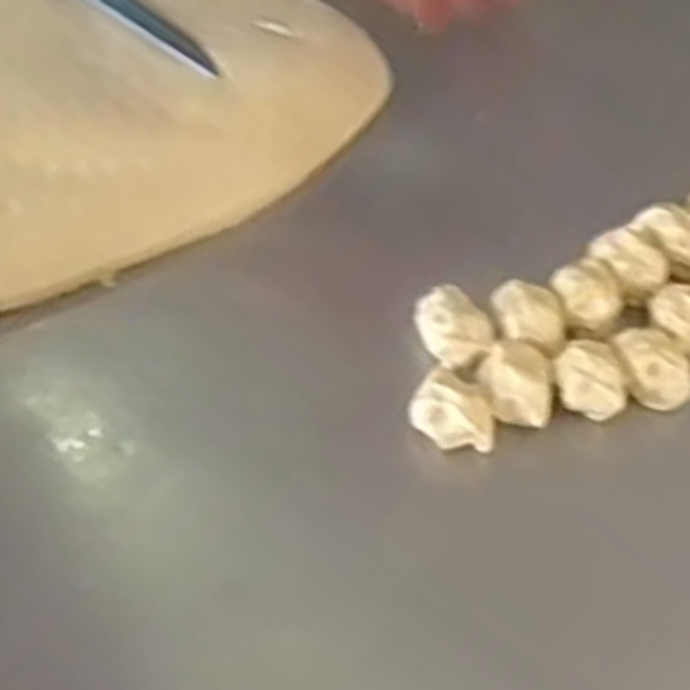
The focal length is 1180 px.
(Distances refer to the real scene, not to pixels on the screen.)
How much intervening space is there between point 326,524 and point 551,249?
0.293m

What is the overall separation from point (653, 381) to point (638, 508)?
81 mm

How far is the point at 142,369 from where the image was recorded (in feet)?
2.559

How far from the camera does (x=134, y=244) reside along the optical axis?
832 mm

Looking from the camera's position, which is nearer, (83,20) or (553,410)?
(553,410)

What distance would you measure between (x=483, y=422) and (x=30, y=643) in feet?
0.946

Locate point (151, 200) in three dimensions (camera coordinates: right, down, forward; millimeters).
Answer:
(-129, -96, 840)

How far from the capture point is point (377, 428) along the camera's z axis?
752 mm

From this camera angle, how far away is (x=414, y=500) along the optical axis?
2.363ft

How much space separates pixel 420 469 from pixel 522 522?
2.82 inches

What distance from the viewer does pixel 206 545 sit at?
2.279ft

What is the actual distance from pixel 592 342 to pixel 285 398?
0.201 meters

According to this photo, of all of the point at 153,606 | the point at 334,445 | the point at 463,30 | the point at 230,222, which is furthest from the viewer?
the point at 463,30

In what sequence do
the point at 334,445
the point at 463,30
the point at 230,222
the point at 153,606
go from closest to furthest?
the point at 153,606 → the point at 334,445 → the point at 230,222 → the point at 463,30

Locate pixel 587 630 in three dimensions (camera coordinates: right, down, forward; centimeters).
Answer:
(14.7, 17.4, 69.7)

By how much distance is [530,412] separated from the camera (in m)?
0.722

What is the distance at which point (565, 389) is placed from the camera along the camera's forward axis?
72.1 cm

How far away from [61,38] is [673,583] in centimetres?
57.6

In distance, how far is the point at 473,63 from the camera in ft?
3.107

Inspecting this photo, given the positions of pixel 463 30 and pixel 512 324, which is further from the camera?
pixel 463 30

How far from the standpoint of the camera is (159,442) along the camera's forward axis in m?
0.742

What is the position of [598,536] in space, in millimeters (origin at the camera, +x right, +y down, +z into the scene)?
(158, 119, 715)

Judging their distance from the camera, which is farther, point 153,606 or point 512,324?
point 512,324
